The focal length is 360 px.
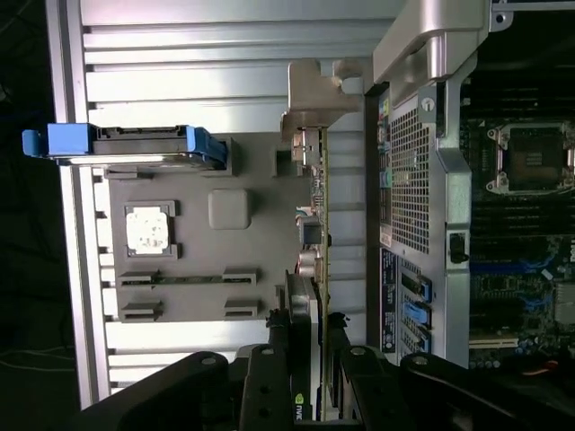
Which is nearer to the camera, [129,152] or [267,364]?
[267,364]

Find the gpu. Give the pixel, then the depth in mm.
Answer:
(312,229), 151 mm

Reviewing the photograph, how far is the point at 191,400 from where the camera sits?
9.1 cm

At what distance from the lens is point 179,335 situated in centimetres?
40.5

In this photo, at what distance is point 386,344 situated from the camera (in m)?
0.390

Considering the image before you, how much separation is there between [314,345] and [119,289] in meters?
0.304

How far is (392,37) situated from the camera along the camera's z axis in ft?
0.894

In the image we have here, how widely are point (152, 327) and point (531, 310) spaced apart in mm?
426

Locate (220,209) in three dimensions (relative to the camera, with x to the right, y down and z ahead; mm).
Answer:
(-46, -7, 248)

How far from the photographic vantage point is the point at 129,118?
386 mm

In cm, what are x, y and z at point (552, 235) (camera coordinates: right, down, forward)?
(29.1, 1.7, 38.2)

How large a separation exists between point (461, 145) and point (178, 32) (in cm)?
32.5

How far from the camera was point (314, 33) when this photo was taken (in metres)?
0.376

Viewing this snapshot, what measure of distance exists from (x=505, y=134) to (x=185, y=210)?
349 mm

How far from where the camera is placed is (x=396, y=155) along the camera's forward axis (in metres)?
0.323

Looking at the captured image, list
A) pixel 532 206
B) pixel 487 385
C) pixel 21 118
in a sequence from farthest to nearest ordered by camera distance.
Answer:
pixel 21 118
pixel 532 206
pixel 487 385

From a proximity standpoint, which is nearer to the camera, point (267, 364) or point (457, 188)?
point (267, 364)

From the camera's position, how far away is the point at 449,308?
0.233 meters
